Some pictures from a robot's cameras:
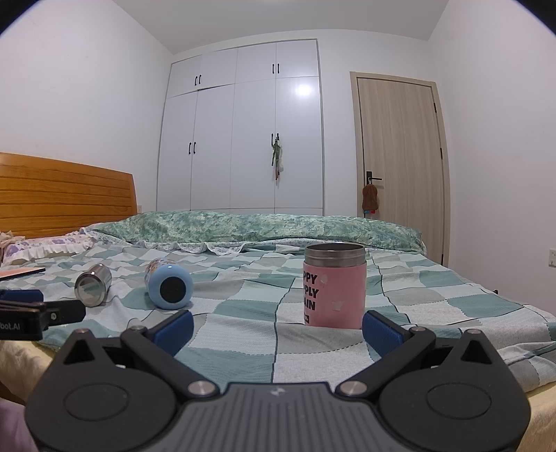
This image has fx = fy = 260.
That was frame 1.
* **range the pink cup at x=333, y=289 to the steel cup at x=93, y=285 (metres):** 0.39
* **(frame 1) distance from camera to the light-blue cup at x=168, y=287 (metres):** 0.39
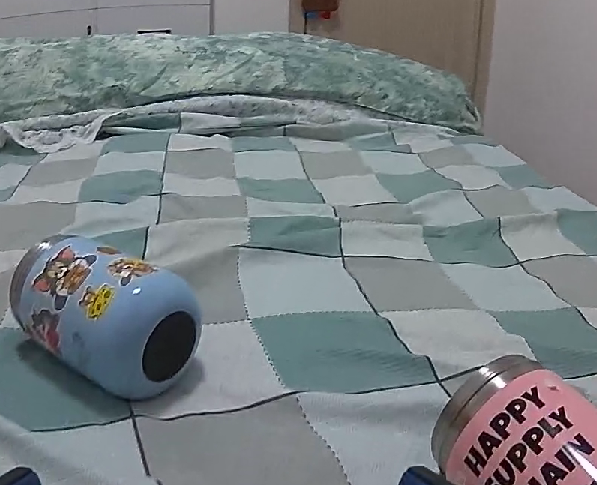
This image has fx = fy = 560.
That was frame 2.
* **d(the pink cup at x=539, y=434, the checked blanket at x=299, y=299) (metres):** 0.26
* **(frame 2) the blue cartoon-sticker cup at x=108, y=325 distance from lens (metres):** 0.29
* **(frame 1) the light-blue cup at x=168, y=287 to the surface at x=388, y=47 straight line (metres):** 2.94
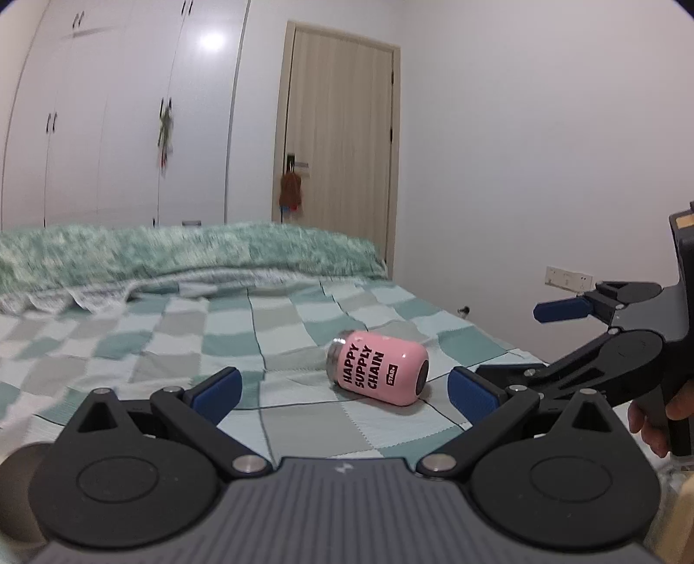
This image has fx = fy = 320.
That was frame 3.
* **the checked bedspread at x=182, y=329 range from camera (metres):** 0.54
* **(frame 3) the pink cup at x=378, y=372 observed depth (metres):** 0.36
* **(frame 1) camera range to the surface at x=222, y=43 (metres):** 2.15
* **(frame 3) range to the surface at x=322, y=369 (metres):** 0.44
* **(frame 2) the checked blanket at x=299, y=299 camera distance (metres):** 0.45
